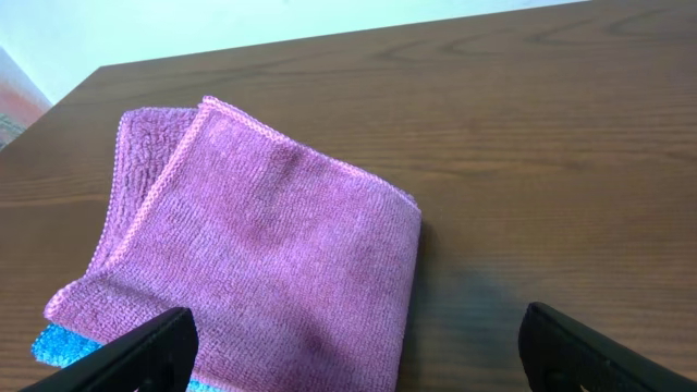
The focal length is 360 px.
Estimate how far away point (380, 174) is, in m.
0.327
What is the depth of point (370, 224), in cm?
17.8
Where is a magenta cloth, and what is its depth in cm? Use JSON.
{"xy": [259, 235], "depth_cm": 17.3}
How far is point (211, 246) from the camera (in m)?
0.169
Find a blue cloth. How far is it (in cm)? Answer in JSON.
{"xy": [61, 347], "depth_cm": 16.9}
